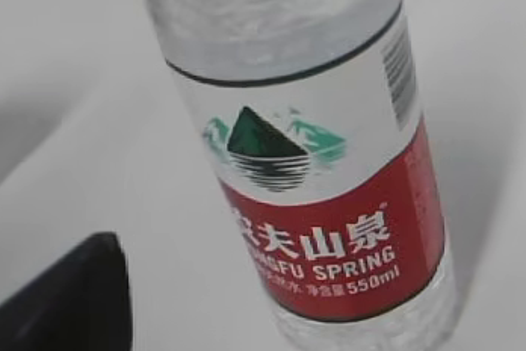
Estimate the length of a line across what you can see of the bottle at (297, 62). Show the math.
Actual size ≈ 5.9 cm
Edges: (184, 101), (406, 25)
Size in the image = √((406 - 184)² + (101 - 25)²) = 235 px
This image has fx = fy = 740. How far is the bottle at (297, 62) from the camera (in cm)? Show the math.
Distance = focal length · actual size / size in the image = 740 · 5.9 / 235 = 18.6 cm
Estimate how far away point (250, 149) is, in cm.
18.4
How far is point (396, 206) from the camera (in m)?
0.202
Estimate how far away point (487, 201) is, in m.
0.308
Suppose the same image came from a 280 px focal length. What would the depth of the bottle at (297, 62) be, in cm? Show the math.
Distance = focal length · actual size / size in the image = 280 · 5.9 / 235 = 7.0 cm
